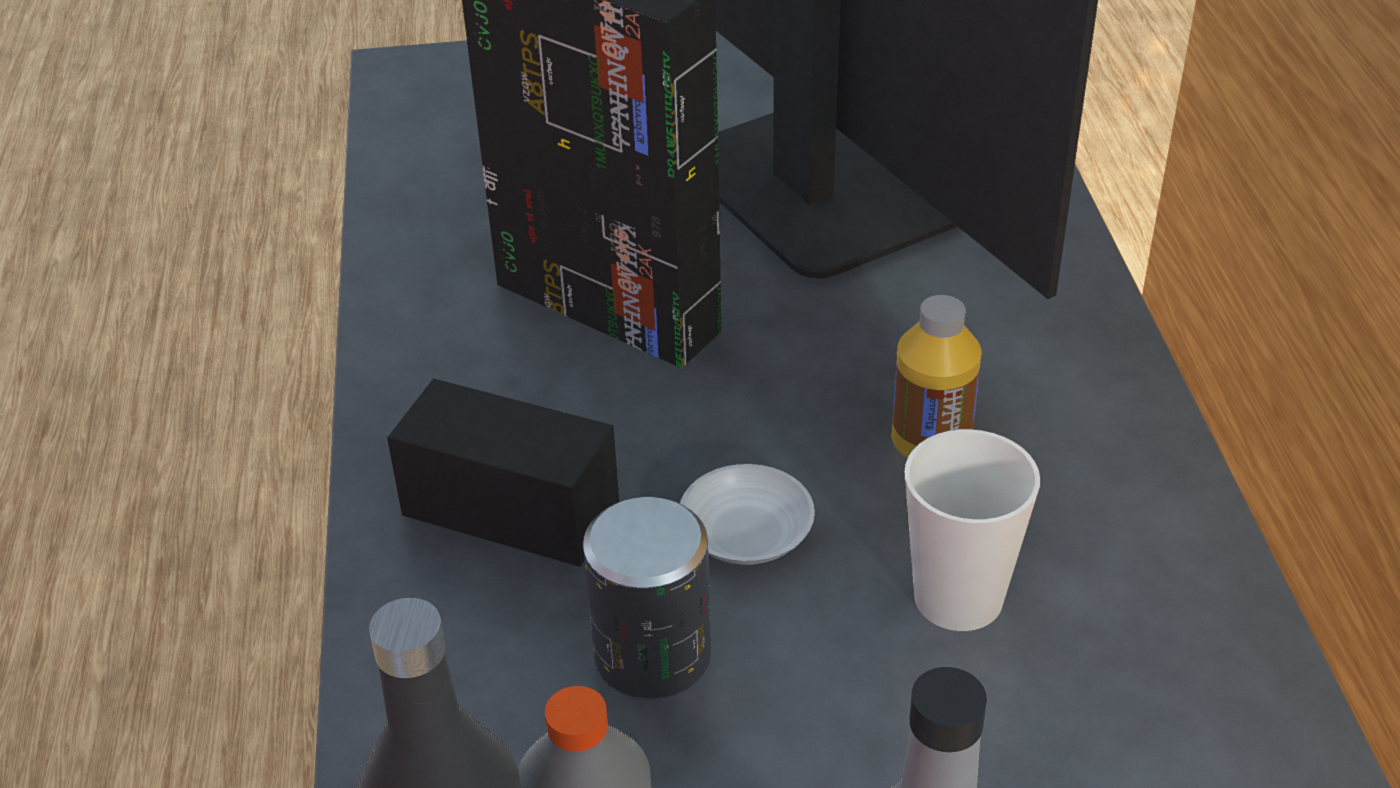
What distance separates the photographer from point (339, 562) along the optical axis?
3.871 feet

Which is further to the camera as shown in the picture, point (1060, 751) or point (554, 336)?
point (554, 336)

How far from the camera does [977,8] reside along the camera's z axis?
47.31 inches

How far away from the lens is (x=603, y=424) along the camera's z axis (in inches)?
45.89

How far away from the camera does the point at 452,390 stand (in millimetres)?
1195

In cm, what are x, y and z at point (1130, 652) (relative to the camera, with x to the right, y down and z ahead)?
(27.1, 16.3, 110.6)

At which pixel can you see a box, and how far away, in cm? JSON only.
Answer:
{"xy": [503, 469], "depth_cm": 113.7}

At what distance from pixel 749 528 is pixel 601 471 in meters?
0.109

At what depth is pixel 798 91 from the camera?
1405mm

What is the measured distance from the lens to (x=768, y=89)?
1.615 m

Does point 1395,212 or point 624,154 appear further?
point 1395,212

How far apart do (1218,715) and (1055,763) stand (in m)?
0.109

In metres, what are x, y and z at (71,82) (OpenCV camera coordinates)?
(-1.130, -0.560, 3.153)

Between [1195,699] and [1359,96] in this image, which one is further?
[1359,96]

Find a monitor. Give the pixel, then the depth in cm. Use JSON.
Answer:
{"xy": [921, 115], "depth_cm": 131.1}

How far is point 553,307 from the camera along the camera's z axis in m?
1.374

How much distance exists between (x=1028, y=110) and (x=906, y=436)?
0.239 metres

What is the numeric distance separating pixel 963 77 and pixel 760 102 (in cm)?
37.9

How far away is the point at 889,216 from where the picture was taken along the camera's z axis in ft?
4.740
